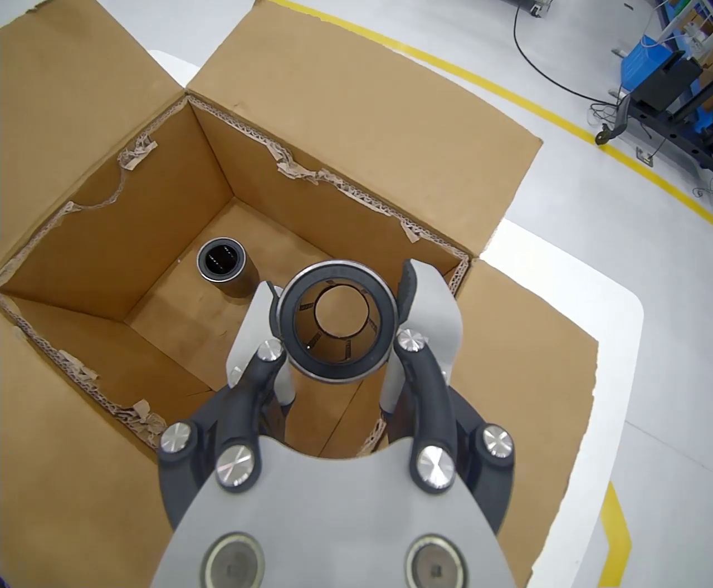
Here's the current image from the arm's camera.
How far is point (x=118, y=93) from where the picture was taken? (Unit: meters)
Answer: Somewhere near 0.205 m.
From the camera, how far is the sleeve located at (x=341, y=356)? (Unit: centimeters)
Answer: I'd estimate 10.3 cm.
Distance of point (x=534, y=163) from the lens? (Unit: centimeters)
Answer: Around 133.1 cm.
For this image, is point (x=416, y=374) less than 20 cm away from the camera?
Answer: Yes.
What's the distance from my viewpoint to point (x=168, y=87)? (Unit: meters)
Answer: Its depth is about 0.226 m.
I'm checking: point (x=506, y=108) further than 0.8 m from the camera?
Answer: Yes.
